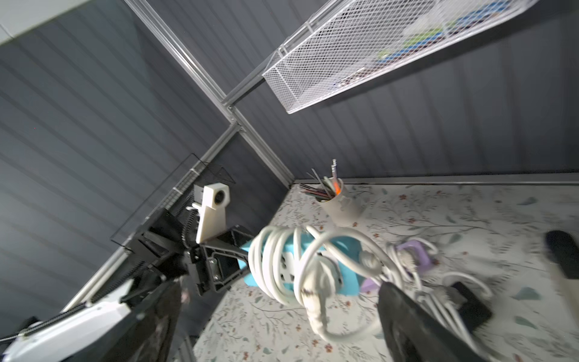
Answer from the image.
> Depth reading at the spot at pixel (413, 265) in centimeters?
around 36.1 centimeters
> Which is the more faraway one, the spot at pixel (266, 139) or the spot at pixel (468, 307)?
the spot at pixel (266, 139)
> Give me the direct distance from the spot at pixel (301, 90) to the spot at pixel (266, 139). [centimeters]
around 49.5 centimeters
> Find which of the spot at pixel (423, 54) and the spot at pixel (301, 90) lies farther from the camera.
the spot at pixel (301, 90)
